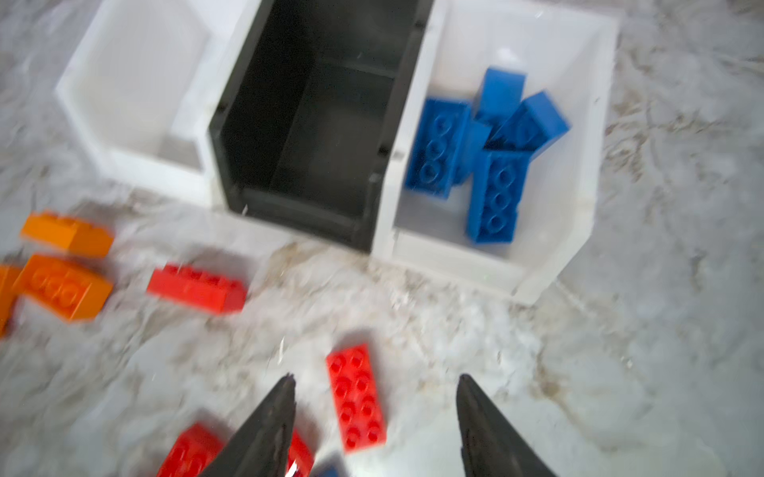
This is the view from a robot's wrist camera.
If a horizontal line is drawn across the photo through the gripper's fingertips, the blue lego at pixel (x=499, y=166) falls above it.
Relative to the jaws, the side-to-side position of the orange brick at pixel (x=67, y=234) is 25.1 cm to the left.
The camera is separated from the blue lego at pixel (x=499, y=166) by 20.5 cm.
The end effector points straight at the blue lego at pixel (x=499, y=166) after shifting 9.7 cm to the right and 4.0 cm up.
